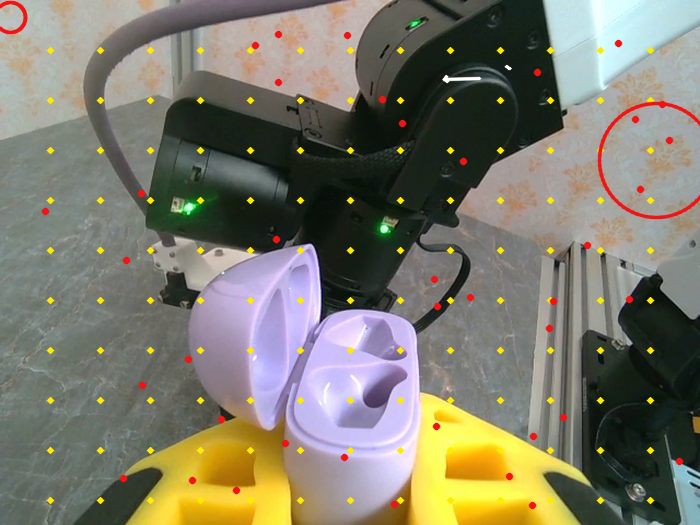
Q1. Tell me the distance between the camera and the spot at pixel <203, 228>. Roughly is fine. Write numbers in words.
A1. Eighteen centimetres

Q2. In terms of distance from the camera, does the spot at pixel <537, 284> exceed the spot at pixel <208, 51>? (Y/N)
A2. N

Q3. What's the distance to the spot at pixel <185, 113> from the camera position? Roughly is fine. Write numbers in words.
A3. Sixteen centimetres

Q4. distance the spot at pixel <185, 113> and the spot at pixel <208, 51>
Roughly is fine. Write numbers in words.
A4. Seventy centimetres

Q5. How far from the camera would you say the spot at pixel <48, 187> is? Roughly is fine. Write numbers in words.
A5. Fifty centimetres

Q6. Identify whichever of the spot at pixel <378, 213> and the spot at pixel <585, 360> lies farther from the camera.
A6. The spot at pixel <585, 360>

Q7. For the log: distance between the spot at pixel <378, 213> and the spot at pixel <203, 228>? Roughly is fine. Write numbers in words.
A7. Eight centimetres

